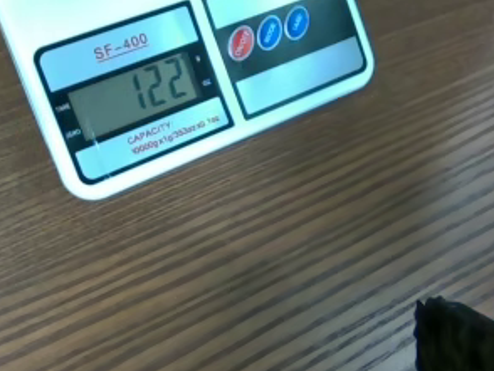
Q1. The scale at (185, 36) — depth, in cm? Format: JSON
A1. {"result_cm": 22.4}

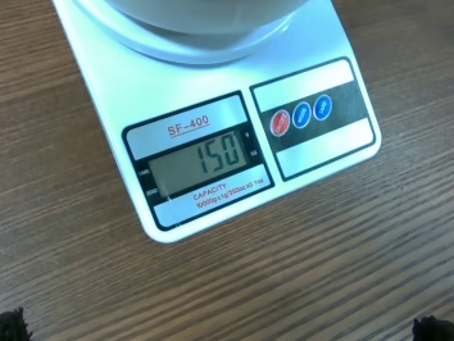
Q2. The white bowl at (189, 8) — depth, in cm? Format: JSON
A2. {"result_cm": 15.4}

